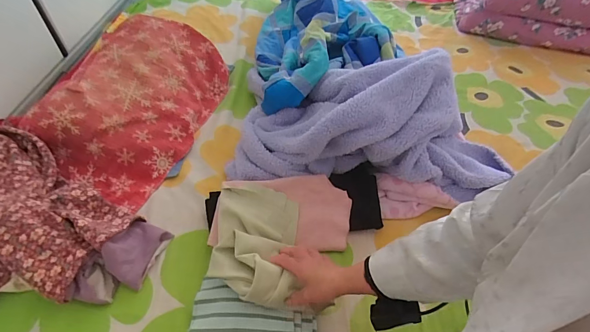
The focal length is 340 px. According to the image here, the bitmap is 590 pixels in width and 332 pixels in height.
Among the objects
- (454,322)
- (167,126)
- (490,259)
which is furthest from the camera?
(167,126)

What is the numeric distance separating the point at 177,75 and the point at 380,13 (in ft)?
3.06

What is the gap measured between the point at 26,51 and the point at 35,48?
27 millimetres

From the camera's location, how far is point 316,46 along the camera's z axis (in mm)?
782

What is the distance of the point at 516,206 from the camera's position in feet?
1.07

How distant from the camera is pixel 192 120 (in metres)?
0.85

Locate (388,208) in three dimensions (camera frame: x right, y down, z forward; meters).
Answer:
(0.205, 0.094, 0.759)

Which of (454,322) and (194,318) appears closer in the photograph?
(194,318)

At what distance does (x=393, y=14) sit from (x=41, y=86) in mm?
1259

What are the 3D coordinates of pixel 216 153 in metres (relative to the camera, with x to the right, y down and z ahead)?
(-0.182, -0.029, 0.800)

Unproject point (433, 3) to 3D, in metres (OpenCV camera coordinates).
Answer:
(0.605, -0.709, 1.504)

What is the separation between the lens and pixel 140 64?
860mm

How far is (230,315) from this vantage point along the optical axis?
1.806ft

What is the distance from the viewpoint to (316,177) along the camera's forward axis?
71.5 cm

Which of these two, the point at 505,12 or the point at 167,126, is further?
the point at 505,12

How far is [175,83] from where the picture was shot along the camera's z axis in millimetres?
868

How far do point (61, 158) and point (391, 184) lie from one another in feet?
2.36

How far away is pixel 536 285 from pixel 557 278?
18 mm

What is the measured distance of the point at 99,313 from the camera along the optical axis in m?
0.56

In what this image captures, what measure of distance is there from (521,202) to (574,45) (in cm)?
140.2

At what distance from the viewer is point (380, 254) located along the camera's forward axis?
1.582 feet

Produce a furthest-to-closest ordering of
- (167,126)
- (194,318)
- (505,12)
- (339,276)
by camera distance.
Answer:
(505,12), (167,126), (194,318), (339,276)

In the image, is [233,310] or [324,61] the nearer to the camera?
[233,310]
